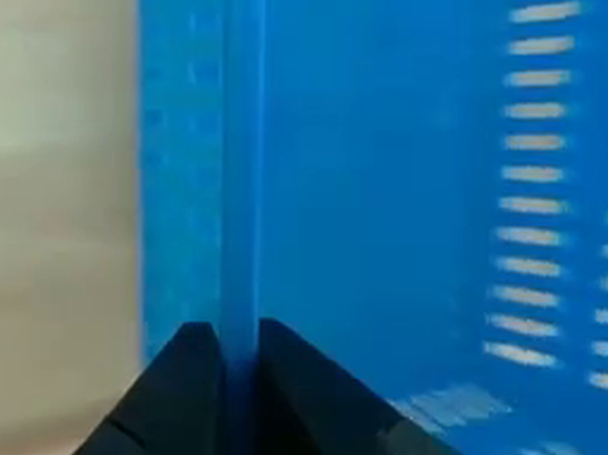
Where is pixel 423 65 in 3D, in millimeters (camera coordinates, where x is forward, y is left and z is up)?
(183, -26, 37)

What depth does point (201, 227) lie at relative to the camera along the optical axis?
0.102 m

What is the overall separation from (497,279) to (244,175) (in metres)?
0.111

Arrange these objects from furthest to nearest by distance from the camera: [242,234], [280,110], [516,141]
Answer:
[516,141] > [280,110] > [242,234]

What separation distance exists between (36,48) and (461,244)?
4.61 inches

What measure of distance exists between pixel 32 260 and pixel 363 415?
0.146m

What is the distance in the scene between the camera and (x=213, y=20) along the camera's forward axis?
0.097 m

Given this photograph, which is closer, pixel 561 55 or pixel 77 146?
pixel 561 55

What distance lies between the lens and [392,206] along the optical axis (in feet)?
0.595

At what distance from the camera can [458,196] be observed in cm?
18.7

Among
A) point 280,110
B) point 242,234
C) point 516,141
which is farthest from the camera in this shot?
point 516,141

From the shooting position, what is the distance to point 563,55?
18.0cm

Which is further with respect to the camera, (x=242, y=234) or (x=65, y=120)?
(x=65, y=120)

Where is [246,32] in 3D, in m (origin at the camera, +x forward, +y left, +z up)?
(0.093, 0.007, 0.023)

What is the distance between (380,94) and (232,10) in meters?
0.091

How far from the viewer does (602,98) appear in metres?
0.176

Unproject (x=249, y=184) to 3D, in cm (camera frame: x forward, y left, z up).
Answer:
(9.4, 0.7, 0.5)

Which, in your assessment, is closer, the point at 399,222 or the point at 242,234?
the point at 242,234

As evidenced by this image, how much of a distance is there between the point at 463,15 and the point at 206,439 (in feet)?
0.458

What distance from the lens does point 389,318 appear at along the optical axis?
0.590 feet

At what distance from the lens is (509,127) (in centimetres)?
18.8

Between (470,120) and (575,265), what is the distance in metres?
0.039

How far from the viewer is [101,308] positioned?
207mm
